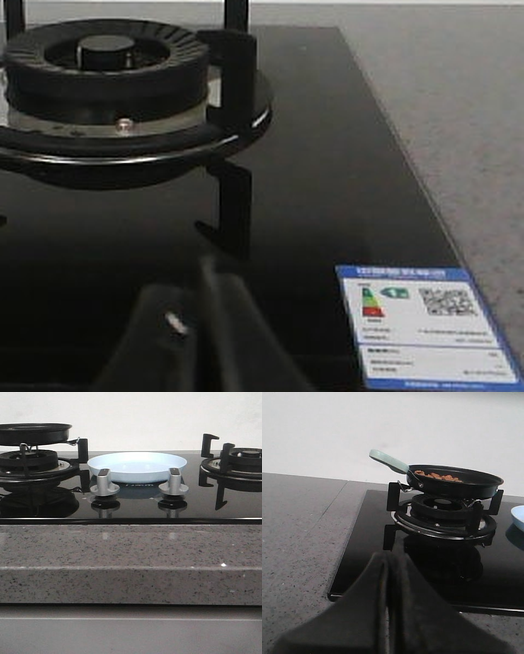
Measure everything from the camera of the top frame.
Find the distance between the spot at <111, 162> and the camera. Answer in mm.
approx. 370 millimetres
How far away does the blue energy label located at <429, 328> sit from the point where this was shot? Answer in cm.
approx. 27.4 centimetres
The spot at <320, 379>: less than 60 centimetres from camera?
yes
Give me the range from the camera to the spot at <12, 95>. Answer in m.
approx. 0.407 metres
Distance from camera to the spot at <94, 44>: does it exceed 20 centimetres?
yes
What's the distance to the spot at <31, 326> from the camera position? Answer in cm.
approx. 26.5 centimetres
